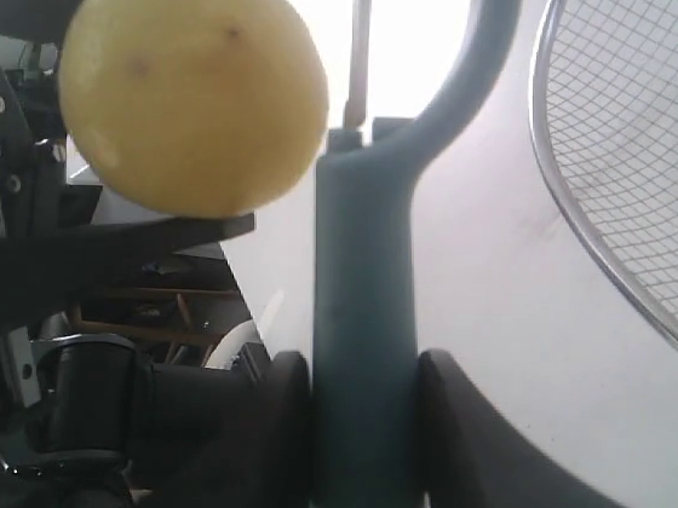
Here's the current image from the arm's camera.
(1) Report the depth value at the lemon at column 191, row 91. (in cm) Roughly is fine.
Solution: The depth is 12 cm.
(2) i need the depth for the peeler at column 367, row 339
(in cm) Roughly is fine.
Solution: Close to 10 cm.
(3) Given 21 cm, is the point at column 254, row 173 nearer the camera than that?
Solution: yes
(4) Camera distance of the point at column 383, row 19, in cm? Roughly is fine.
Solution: About 50 cm from the camera.
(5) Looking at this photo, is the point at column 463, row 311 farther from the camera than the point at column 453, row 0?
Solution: no
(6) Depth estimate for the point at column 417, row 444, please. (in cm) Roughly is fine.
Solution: The depth is 10 cm.
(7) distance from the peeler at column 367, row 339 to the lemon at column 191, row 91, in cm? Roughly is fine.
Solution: approx 6 cm
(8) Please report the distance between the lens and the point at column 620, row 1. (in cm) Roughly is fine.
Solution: 27 cm from the camera.
